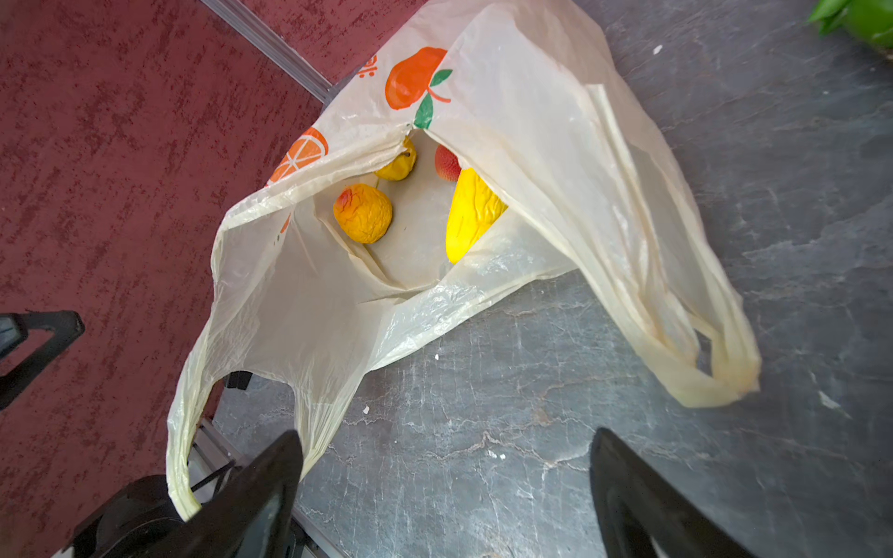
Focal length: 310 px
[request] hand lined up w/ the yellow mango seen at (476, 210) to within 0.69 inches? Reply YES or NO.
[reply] NO.
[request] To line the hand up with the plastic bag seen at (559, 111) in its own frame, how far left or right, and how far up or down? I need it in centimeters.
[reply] 5.0 centimeters right; 8.6 centimeters up.
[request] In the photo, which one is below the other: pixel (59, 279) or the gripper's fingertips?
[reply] The gripper's fingertips.
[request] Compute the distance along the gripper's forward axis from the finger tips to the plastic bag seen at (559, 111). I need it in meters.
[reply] Roughly 0.087 meters.
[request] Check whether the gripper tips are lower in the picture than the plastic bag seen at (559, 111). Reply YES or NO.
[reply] YES.
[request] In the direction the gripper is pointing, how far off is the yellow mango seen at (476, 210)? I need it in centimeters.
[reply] Roughly 19.6 centimeters.
